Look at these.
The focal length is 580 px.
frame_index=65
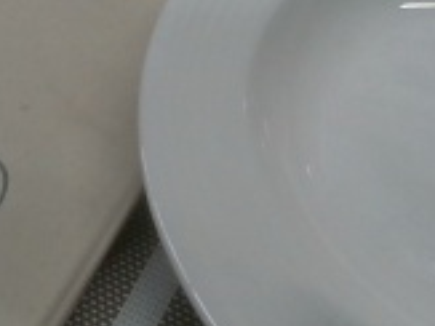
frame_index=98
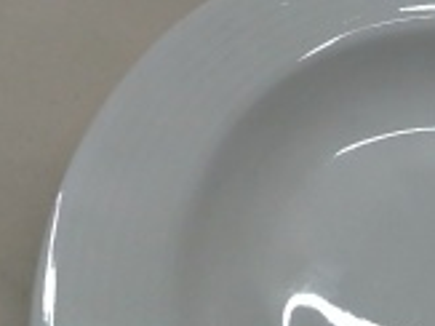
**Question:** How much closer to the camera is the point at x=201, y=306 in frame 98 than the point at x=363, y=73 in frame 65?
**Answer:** 5.4 centimeters

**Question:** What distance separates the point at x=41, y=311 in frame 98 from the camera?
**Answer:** 12.0 centimeters

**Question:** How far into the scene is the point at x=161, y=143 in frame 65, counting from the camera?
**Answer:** 15.0 centimeters

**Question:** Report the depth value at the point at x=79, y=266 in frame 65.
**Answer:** 16.3 centimeters

